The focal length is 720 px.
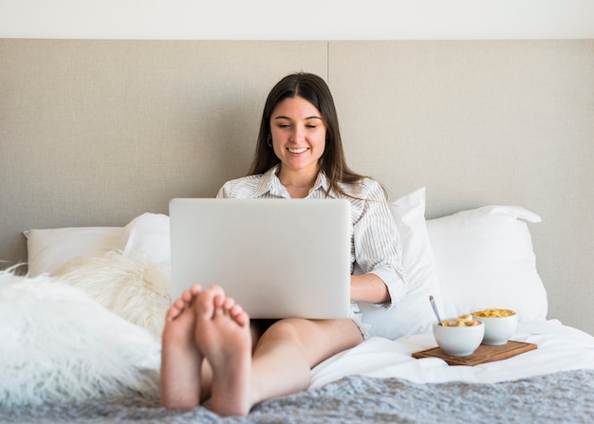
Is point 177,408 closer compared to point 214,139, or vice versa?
point 177,408

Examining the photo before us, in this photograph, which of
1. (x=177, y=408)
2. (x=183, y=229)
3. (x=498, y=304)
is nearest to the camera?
(x=177, y=408)

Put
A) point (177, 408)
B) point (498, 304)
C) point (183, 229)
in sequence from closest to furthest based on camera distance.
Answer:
point (177, 408), point (183, 229), point (498, 304)

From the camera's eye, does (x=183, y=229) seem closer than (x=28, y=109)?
Yes

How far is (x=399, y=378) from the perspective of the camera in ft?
4.89

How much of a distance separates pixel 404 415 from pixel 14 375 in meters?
0.76

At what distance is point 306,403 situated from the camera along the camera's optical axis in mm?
1344

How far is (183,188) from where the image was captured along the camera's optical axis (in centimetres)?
265

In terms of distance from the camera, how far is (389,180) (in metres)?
2.67

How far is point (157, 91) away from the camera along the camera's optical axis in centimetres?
265

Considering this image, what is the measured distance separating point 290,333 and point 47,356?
542 mm

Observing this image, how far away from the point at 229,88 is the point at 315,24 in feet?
1.35

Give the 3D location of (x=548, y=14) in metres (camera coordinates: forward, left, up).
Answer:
(2.72, -0.96, 0.75)

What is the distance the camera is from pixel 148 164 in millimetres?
2643

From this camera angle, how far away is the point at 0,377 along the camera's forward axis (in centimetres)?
139

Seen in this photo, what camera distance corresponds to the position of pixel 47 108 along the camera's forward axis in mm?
2617

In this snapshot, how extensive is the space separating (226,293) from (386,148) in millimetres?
1222

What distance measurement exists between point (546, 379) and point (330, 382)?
46 cm

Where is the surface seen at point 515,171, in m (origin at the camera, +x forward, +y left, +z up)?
(2.68, -0.82, 0.15)

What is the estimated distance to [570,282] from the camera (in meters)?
2.68

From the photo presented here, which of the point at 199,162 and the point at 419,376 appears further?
the point at 199,162

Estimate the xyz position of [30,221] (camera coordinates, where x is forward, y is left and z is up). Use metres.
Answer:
(2.62, 0.97, -0.03)

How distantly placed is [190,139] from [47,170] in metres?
0.53
